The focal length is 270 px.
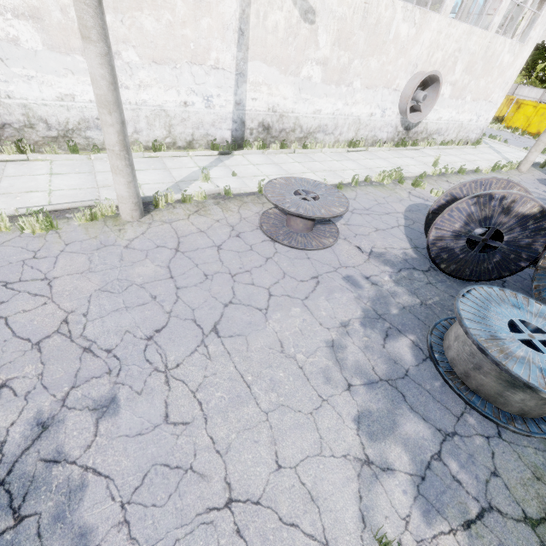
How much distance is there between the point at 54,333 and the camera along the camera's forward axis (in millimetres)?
3828

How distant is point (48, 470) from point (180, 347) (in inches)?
69.5

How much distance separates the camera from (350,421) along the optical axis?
3.51 metres

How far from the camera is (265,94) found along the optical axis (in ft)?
33.8

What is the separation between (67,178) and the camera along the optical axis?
7223 millimetres

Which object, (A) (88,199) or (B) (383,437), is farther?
(A) (88,199)

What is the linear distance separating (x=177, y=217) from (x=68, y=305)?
3.12 m

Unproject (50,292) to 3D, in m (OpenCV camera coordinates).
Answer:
(-3.55, 0.31, 4.36)

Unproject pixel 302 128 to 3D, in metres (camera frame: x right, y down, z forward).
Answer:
(1.29, -6.34, 11.96)

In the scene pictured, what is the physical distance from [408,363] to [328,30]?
11.8 meters

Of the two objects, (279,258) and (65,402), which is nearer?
(65,402)

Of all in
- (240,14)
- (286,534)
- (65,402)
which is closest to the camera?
(286,534)

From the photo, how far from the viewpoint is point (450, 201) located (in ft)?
20.3

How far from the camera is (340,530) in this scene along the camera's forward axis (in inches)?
106

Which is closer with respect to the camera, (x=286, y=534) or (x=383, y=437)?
(x=286, y=534)

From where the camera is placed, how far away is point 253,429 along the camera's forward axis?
10.7 feet

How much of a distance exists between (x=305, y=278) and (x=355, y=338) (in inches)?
61.2

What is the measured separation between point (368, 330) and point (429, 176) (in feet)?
34.3

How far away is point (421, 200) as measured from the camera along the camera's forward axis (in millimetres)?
9680

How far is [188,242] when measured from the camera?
19.2 feet

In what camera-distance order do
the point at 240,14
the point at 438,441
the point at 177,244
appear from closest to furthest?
1. the point at 438,441
2. the point at 177,244
3. the point at 240,14

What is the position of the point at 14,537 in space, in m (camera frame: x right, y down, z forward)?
(-2.22, 2.28, 2.35)

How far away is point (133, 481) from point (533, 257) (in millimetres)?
7572
